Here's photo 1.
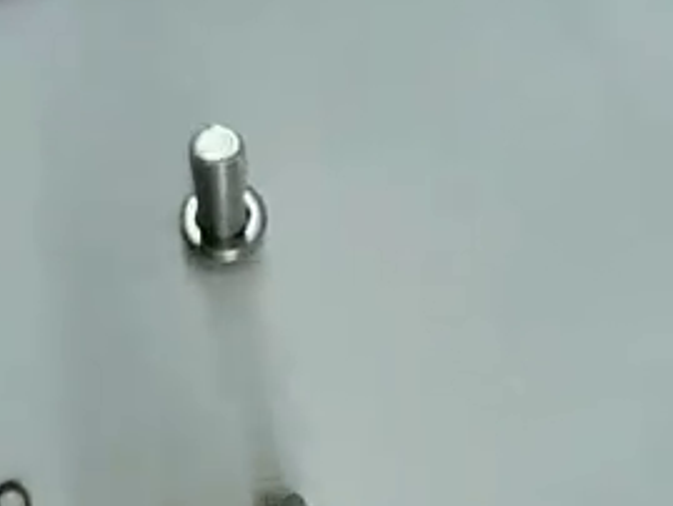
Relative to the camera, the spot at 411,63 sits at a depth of 300 mm.
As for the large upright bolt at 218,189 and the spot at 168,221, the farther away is the spot at 168,221.
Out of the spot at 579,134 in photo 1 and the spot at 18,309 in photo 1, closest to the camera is the spot at 18,309 in photo 1.
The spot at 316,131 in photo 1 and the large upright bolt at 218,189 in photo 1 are 97 mm apart.
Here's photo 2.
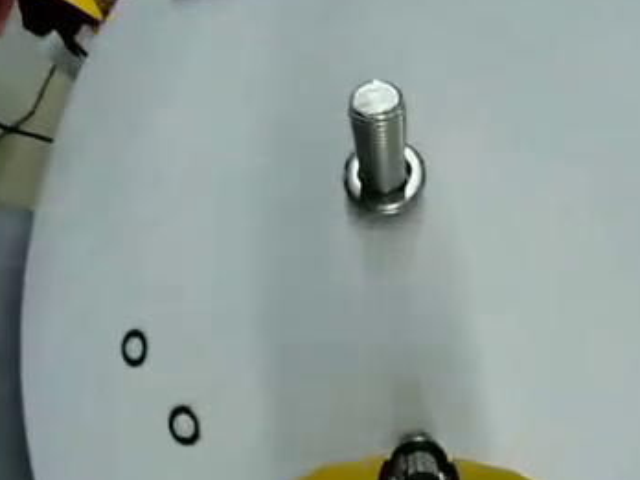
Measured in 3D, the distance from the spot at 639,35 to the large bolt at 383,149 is 259 mm.
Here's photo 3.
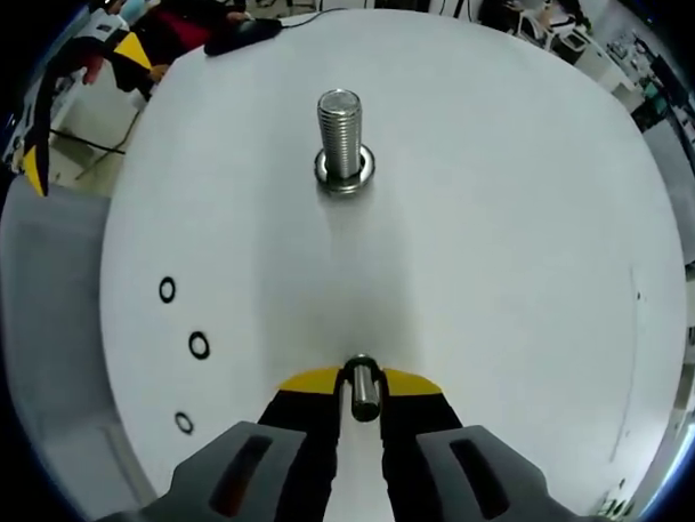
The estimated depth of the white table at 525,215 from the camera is 142 mm.
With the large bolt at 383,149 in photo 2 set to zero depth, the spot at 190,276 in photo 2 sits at 52 mm.
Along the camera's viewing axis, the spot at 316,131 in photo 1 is 265 mm out.
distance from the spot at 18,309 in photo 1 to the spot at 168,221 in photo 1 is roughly 78 mm
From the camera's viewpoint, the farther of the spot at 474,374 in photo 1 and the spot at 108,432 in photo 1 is the spot at 474,374 in photo 1.
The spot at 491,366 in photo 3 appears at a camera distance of 122 mm.
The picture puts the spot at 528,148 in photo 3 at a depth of 155 mm.
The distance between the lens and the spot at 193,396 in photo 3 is 123 mm.
